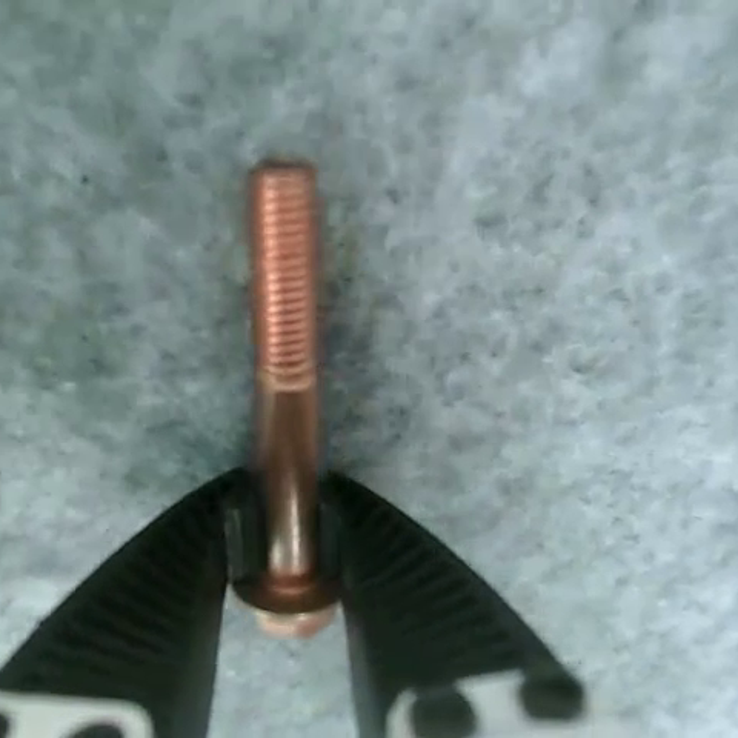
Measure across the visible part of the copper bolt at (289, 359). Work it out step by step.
Physical size: about 7.4 cm
Endpoints: (289, 163), (289, 634)
Size in pixels = 634 - 163 = 471 px
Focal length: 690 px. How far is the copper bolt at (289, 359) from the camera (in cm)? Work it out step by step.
Distance = focal length * physical size / size in pixels = 690 * 7.4 / 471 = 10.8 cm
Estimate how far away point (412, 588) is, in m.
0.096
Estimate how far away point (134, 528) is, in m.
0.127
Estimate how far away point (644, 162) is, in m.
0.099
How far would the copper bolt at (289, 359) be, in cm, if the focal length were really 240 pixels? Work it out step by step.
Distance = focal length * physical size / size in pixels = 240 * 7.4 / 471 = 3.8 cm
